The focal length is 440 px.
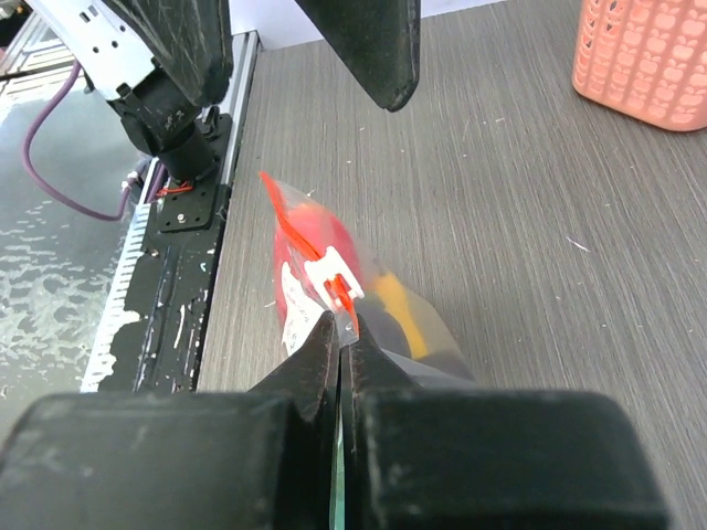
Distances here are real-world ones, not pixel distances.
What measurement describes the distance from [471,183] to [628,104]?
0.18m

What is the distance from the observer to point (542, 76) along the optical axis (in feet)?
1.75

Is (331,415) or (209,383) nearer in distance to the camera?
(331,415)

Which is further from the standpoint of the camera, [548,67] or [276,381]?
[548,67]

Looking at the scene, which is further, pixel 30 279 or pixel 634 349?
pixel 30 279

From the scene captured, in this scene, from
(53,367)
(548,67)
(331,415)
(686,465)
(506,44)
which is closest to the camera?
(331,415)

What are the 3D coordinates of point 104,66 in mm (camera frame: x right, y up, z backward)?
(-235, 196, -415)

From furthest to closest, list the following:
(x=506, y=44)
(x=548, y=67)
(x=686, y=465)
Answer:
1. (x=506, y=44)
2. (x=548, y=67)
3. (x=686, y=465)

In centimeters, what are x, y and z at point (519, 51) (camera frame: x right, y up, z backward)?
(22.7, 28.8, -56.7)

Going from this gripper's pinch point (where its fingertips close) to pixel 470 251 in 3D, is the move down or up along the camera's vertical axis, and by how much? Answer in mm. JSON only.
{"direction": "up", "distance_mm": 36}

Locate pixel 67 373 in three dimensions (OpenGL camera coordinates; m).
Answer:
(-0.299, -0.111, -0.459)

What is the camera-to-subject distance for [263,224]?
0.51m

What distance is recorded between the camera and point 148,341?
0.46 m

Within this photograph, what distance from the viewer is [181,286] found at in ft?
1.60

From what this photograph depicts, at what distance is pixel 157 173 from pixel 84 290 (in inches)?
7.33

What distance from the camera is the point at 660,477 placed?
1.003 ft

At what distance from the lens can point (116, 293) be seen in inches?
19.73

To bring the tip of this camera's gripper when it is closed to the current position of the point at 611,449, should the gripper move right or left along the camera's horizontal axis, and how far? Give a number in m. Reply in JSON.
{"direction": "right", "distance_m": 0.022}

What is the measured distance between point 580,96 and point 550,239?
0.682ft

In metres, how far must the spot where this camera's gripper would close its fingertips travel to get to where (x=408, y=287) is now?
0.28

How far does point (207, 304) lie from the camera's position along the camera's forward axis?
1.542 feet

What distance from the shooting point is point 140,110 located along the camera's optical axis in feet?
1.45

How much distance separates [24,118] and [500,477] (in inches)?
38.09

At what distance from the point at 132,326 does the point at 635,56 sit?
22.79 inches

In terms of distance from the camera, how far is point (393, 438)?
33 millimetres

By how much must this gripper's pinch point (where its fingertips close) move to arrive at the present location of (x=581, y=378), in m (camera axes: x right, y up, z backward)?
(0.192, -0.070, -0.200)

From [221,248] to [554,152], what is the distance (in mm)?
390
